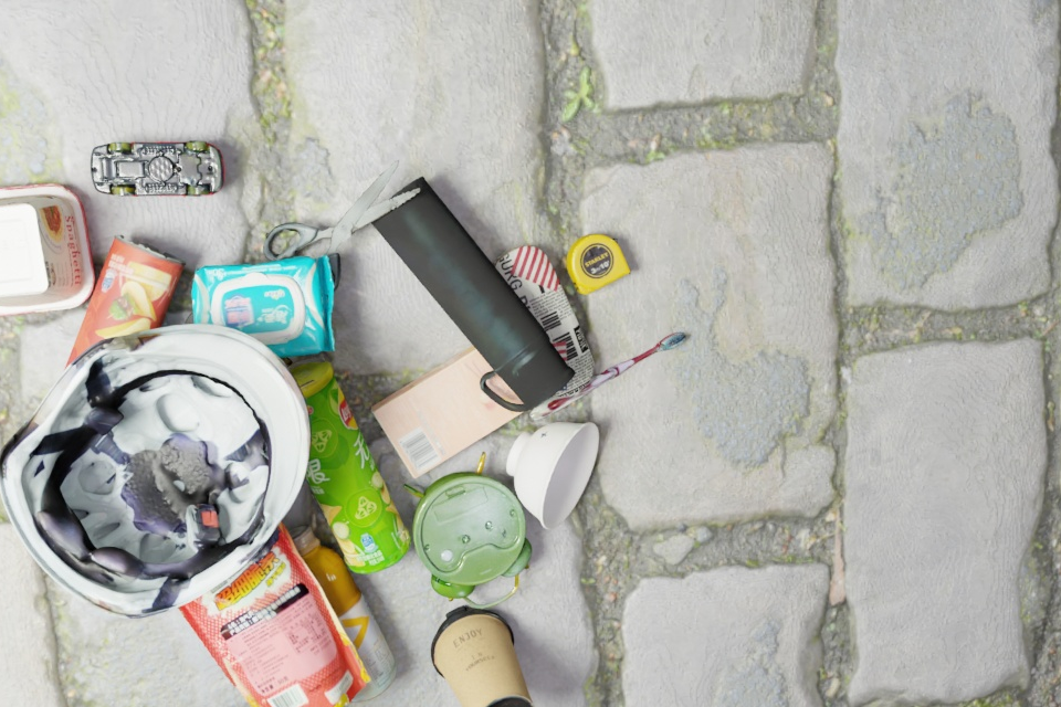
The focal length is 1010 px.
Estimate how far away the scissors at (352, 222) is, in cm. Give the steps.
Edge pixels: (279, 259), (414, 186)
Real span across the line of sight ≈ 14.6 cm
Apparent span = √((414 - 279)² + (259 - 186)²) = 153 px
Depth = focal length · real span / apparent span = 1010 · 14.6 / 153 = 96.4 cm
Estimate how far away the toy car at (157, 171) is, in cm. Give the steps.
Edge pixels: (90, 168), (224, 168)
Real span across the line of sight ≈ 12.5 cm
Apparent span = 224 - 90 = 134 px
Depth = focal length · real span / apparent span = 1010 · 12.5 / 134 = 94.2 cm
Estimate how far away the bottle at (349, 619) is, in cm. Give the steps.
Edge pixels: (312, 529), (376, 696)
Real span across the line of sight ≈ 18.5 cm
Apparent span = √((376 - 312)² + (696 - 529)²) = 179 px
Depth = focal length · real span / apparent span = 1010 · 18.5 / 179 = 104.4 cm
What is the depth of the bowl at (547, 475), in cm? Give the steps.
Edge pixels: (552, 422), (551, 527)
Real span across the line of sight ≈ 10.8 cm
Apparent span = √((552 - 551)² + (527 - 422)²) = 105 px
Depth = focal length · real span / apparent span = 1010 · 10.8 / 105 = 103.9 cm
